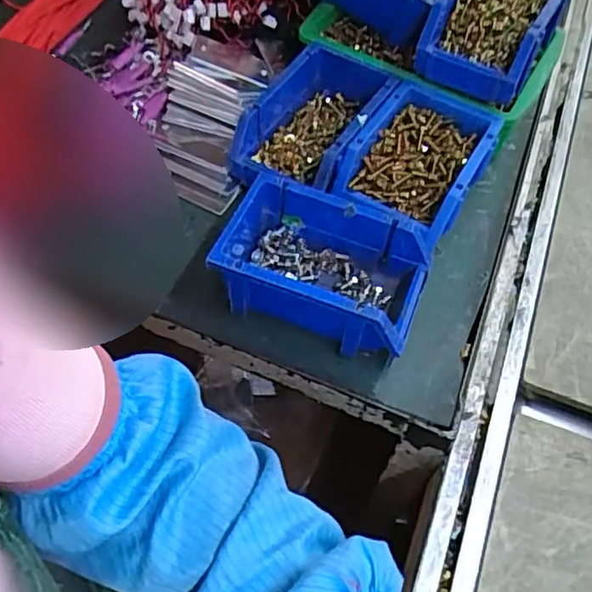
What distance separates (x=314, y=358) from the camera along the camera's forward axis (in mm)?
492

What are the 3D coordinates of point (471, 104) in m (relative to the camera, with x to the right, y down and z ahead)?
(0.171, -0.186, 0.571)

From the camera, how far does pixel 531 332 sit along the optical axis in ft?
1.790

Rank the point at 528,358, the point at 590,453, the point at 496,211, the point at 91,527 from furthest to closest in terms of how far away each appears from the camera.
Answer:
the point at 496,211 → the point at 528,358 → the point at 590,453 → the point at 91,527

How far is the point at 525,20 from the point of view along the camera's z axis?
0.573 m

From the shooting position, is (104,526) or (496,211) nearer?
(104,526)

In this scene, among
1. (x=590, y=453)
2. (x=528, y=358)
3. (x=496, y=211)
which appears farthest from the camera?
(x=496, y=211)

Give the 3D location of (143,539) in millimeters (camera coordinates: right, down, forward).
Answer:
(-80, 128, 327)

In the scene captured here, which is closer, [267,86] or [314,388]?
[314,388]

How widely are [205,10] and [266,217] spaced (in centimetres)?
27.1

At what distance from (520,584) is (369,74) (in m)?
0.467

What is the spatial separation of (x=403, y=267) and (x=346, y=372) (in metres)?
0.104

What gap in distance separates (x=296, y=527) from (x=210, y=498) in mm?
49

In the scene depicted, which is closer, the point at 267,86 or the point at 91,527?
the point at 91,527

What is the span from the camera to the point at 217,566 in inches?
12.14

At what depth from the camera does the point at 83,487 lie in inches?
11.98

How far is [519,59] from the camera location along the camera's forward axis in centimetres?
54.5

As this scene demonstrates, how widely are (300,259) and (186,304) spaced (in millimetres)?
105

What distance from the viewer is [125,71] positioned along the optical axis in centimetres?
63.6

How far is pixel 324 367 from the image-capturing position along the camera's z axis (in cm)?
48.9

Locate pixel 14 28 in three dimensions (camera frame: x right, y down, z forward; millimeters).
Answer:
(-319, -304, 684)

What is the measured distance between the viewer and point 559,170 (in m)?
0.667

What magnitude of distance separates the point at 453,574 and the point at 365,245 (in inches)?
10.22
